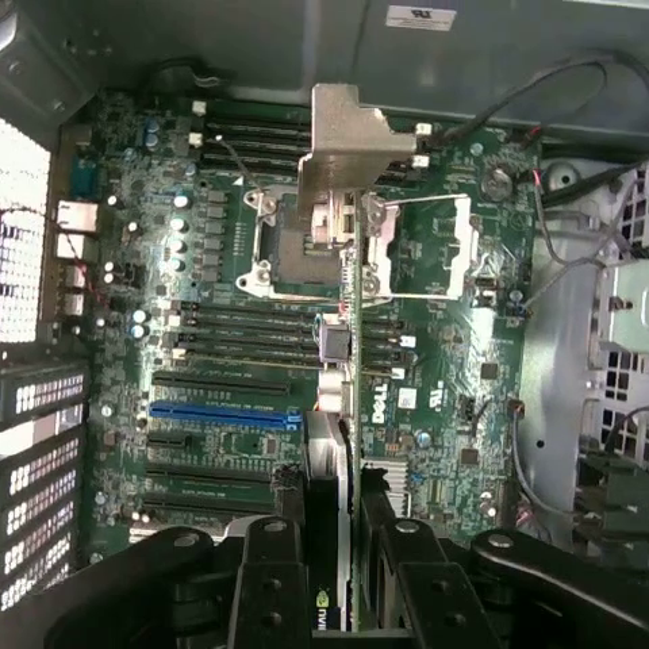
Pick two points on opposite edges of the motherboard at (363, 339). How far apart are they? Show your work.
True size ~ 29.5 cm
Edge pixels: (74, 324), (520, 348)
Size in the image = sqrt((520 - 74)**2 + (348 - 324)**2) = 447 px
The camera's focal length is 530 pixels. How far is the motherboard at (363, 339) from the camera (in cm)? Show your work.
Distance = focal length * true size / size in the image = 530 * 29.5 / 447 = 35.0 cm
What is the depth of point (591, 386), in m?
0.369
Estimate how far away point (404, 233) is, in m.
0.353
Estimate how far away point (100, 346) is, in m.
0.352
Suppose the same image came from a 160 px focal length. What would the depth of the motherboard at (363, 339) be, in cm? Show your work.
Distance = focal length * true size / size in the image = 160 * 29.5 / 447 = 10.6 cm
